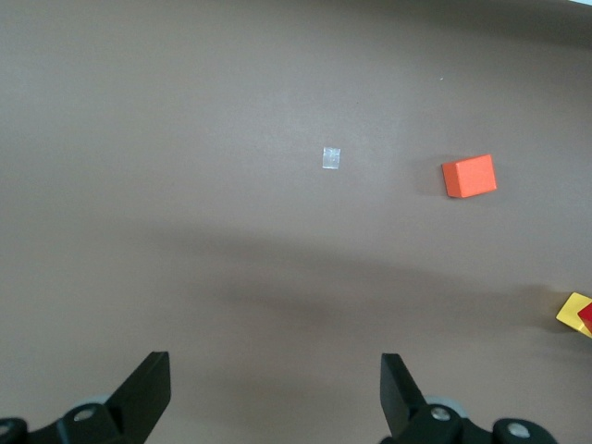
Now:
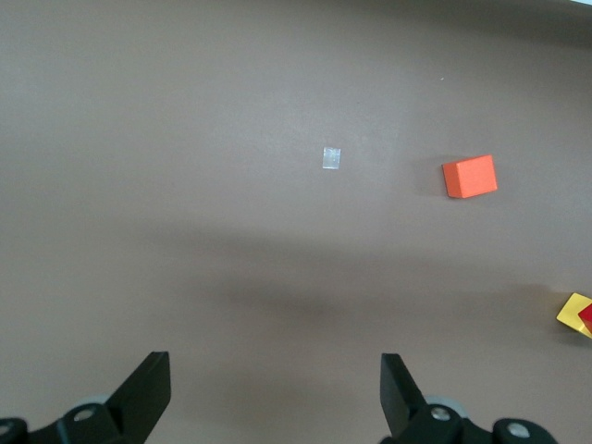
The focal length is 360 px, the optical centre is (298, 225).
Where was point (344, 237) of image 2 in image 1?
[344, 237]
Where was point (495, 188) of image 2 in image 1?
[494, 187]
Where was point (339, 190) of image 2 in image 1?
[338, 189]
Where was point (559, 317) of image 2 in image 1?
[558, 317]
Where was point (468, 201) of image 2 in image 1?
[468, 200]
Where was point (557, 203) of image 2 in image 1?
[556, 203]
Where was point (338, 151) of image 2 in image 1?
[337, 151]
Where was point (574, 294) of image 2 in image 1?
[574, 294]
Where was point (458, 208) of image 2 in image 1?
[457, 208]
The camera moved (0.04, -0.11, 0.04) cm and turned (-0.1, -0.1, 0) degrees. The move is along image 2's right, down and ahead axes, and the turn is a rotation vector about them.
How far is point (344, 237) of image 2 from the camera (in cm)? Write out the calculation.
In image 1: (344, 237)
Lens distortion: small
Corrected for the turn = (344, 237) rotated by (0.1, 0.1, 0) degrees = (345, 236)
Shift in x = 345 − 344 = 1 px, too small to triangulate
Depth by eye ≈ 54.1 cm
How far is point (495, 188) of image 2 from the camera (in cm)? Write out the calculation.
In image 1: (494, 187)
Lens distortion: small
Corrected for the turn = (494, 187) rotated by (0.1, 0.1, 0) degrees = (495, 186)
Shift in y = 186 − 188 = -2 px, too small to triangulate
Depth by eye ≈ 48.9 cm
